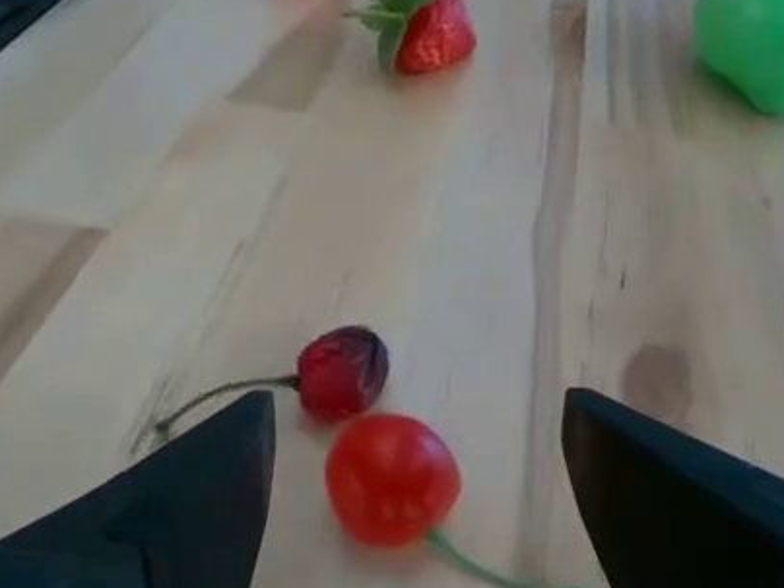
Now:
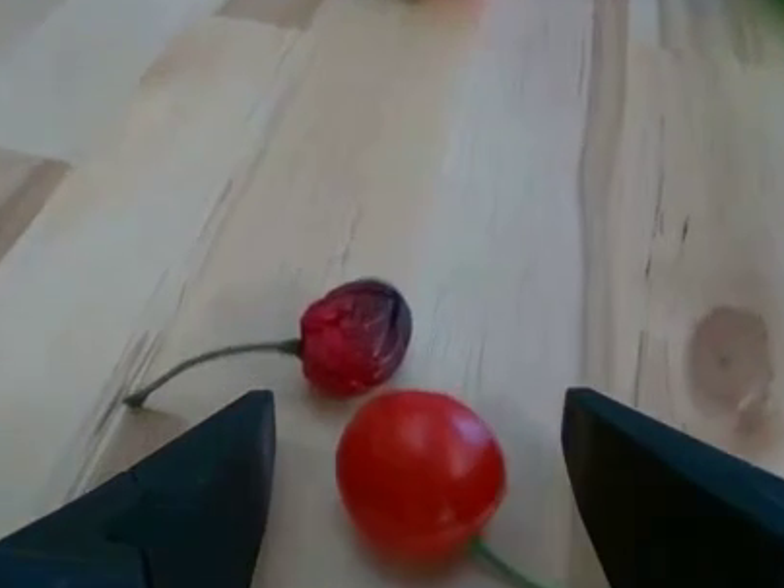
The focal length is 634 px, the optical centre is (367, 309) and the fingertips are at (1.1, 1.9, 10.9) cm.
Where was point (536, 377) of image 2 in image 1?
[492, 404]
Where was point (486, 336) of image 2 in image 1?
[451, 371]
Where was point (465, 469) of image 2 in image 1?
[427, 477]
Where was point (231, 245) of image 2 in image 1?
[242, 296]
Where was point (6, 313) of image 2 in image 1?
[56, 354]
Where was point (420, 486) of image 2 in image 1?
[391, 491]
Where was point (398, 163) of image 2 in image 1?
[382, 227]
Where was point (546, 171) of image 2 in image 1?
[506, 232]
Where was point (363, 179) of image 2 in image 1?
[353, 240]
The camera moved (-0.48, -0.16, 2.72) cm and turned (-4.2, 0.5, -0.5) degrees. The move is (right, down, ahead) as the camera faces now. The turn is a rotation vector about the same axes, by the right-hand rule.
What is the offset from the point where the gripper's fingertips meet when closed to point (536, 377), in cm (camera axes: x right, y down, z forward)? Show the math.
In image 1: (492, 404)
Lens distortion: small
Without the rotation = (492, 404) rotated by (4.2, -0.5, 0.5) degrees = (485, 358)
Parallax in x = 485 - 536 = -51 px
Pixels from centre = 485 - 367 = 118 px
Depth = (focal length * move right - pixels from centre * move ahead) / parallax = (634 * (-0.48) - 118 * 2.72) / (-51) = (-304.32 - 320.96) / (-51) = -625.28 / (-51) = 12.3 cm
Right of the camera = (x - centre x) * depth / focal length = (536 - 367) * 12.3 / 634 = 3.3 cm
Down from the camera = (y - centre y) * depth / focal length = (377 - 309) * 12.3 / 634 = 1.3 cm
Offset = (right, down, depth) - fingertips = (3.3, 1.3, 12.3) - (1.1, 1.9, 10.9) = (2.2, -0.6, 1.4) cm
If I closed now, would that point be between the fingertips? maybe
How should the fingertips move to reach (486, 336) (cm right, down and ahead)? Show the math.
In image 1: (451, 371)
Lens distortion: small
Without the rotation = (451, 371) rotated by (4.2, -0.5, 0.5) degrees = (445, 325)
Parallax in x = 445 - 486 = -41 px
Pixels from centre = 445 - 367 = 78 px
Depth = (focal length * move right - pixels from centre * move ahead) / parallax = (634 * (-0.48) - 78 * 2.72) / (-41) = (-304.32 - 212.16) / (-41) = -516.48 / (-41) = 12.6 cm
Right of the camera = (x - centre x) * depth / focal length = (486 - 367) * 12.6 / 634 = 2.4 cm
Down from the camera = (y - centre y) * depth / focal length = (336 - 309) * 12.6 / 634 = 0.5 cm
Offset = (right, down, depth) - fingertips = (2.4, 0.5, 12.6) - (1.1, 1.9, 10.9) = (1.3, -1.4, 1.7) cm
If I closed now, would that point be between the fingertips? no
